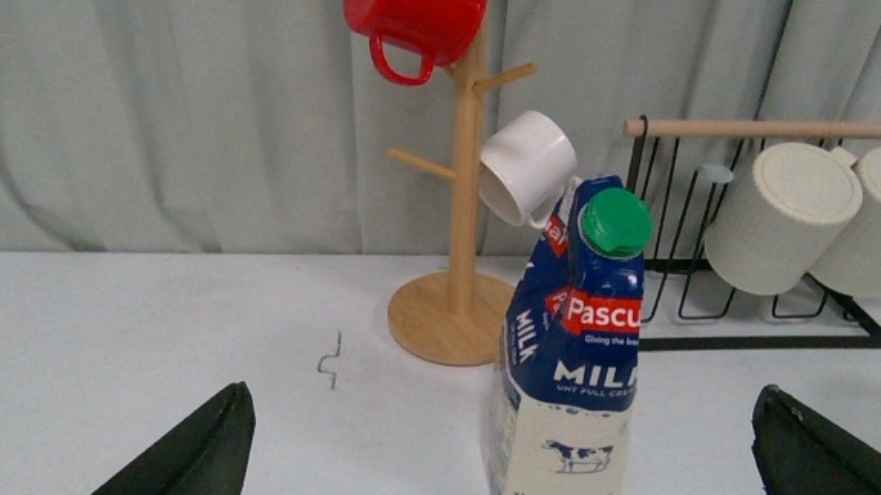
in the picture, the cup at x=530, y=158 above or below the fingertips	Above
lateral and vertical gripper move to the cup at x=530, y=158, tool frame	Right: 0.06 metres, then down: 0.10 metres
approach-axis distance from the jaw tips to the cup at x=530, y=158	0.36 metres
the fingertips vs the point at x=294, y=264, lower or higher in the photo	Lower
